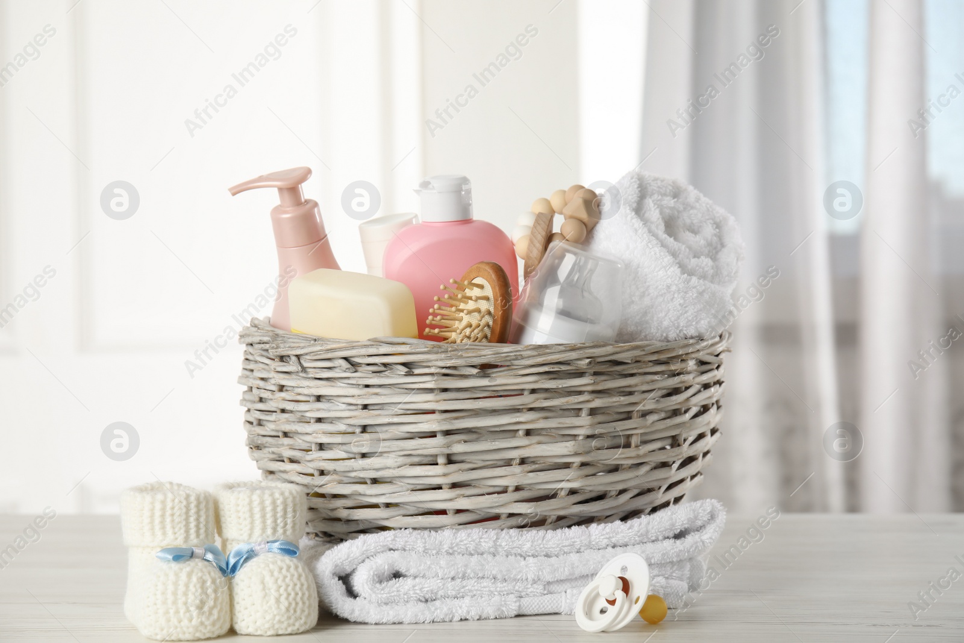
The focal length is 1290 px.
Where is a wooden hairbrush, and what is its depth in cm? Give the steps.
Position in the image: (473, 307)
Opposite edges: (426, 334), (508, 279)
Size in the image = sqrt((508 - 426)^2 + (334 - 279)^2) = 99 px
Real size: about 6.0 cm
Distance = focal length * real size / size in the image = 1290 * 6.0 / 99 = 78.2 cm
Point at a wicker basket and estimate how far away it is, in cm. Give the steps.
Position in the image: (477, 427)
Opposite edges: (246, 427), (716, 431)
Size in the image = sqrt((716 - 246)^2 + (431 - 427)^2) = 470 px
Real size: about 27.8 cm
Distance = focal length * real size / size in the image = 1290 * 27.8 / 470 = 76.3 cm
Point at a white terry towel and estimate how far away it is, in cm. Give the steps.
Position in the image: (508, 567)
Opposite edges: (320, 590), (716, 538)
Size in the image = sqrt((716 - 320)^2 + (590 - 538)^2) = 399 px
Real size: about 23.5 cm
Distance = focal length * real size / size in the image = 1290 * 23.5 / 399 = 76.0 cm
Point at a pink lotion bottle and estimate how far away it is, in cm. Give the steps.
Position in the image: (446, 244)
Opposite edges: (419, 334), (470, 182)
Size in the image = sqrt((470 - 419)^2 + (334 - 182)^2) = 160 px
Real size: about 10.6 cm
Distance = focal length * real size / size in the image = 1290 * 10.6 / 160 = 85.5 cm
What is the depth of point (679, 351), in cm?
77.5
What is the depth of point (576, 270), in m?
0.778
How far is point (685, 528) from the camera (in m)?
0.802
